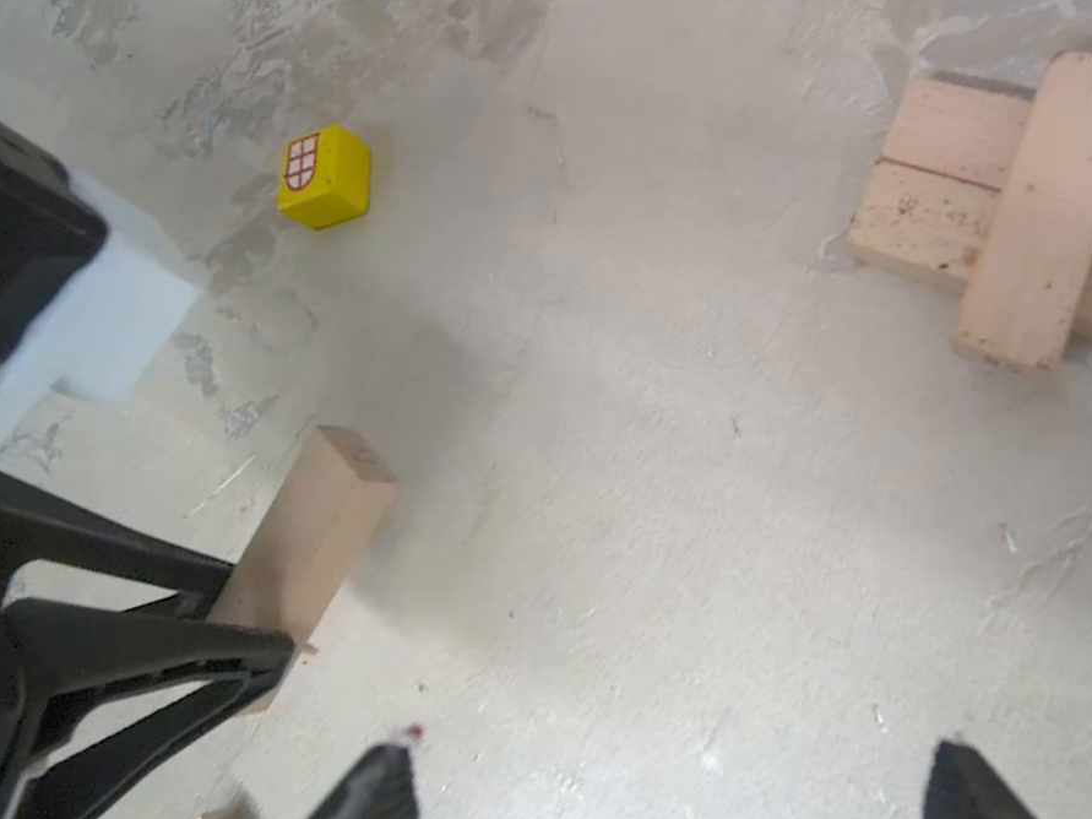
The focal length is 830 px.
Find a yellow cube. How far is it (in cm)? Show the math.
Position in the image: (329, 161)
Endpoints: (280, 177), (369, 177)
Apparent size = 369 - 280 = 89 px
True size: about 3.4 cm
Distance = focal length * true size / apparent size = 830 * 3.4 / 89 = 31.7 cm
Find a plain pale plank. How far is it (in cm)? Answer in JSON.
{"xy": [1071, 155], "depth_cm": 20.1}
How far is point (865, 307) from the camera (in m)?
0.241
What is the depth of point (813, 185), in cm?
25.8
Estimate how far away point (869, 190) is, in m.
0.235
